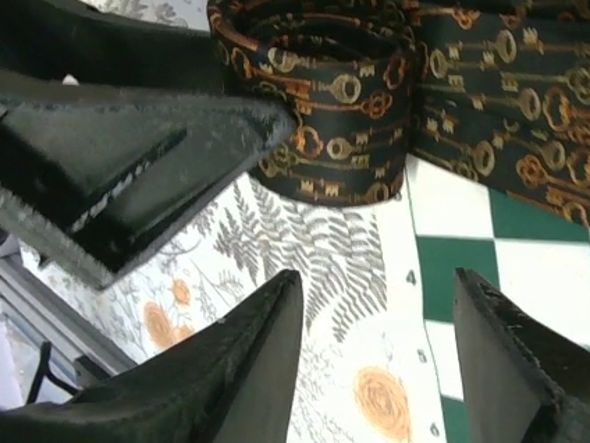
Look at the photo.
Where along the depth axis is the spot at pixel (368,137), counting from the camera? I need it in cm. 20.4 cm
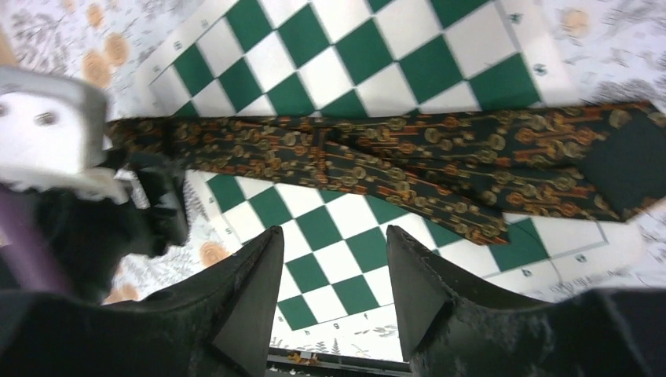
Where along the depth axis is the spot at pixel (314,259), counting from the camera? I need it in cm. 33.1 cm
